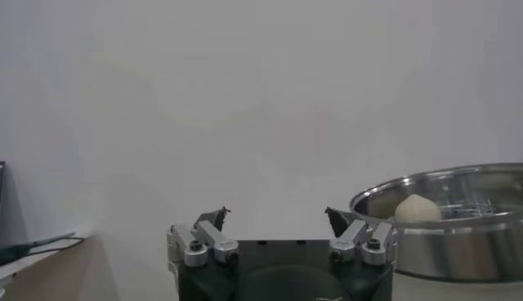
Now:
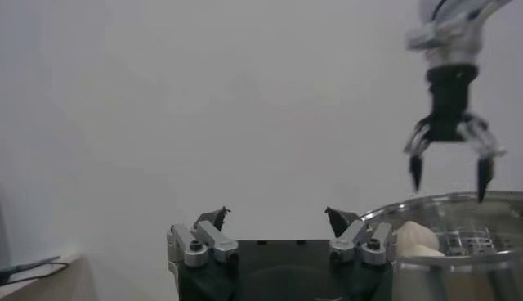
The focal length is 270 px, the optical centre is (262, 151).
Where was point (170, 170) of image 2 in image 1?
[178, 149]
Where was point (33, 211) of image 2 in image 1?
[48, 189]
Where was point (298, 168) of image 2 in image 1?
[304, 146]
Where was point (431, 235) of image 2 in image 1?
[434, 207]
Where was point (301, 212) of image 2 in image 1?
[306, 189]
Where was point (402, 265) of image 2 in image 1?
[405, 230]
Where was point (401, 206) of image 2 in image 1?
[406, 180]
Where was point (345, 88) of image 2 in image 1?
[351, 66]
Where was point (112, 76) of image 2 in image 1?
[119, 56]
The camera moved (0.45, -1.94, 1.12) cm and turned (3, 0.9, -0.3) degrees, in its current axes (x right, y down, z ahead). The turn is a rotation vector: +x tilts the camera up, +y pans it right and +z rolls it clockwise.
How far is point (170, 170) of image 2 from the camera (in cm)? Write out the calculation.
Match in image 1: (178, 149)
Lens distortion: small
Corrected for the turn = (178, 149) rotated by (-3, -0.9, 0.3) degrees = (173, 163)
Shift in y = 163 - 170 = -7 px, too small to triangulate
Estimated depth ≈ 69.6 cm
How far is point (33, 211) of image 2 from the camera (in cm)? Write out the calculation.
Match in image 1: (48, 189)
Lens distortion: small
Corrected for the turn = (48, 189) rotated by (-3, -0.9, 0.3) degrees = (39, 203)
Shift in y = 203 - 211 = -8 px, too small to triangulate
Estimated depth ≈ 72.0 cm
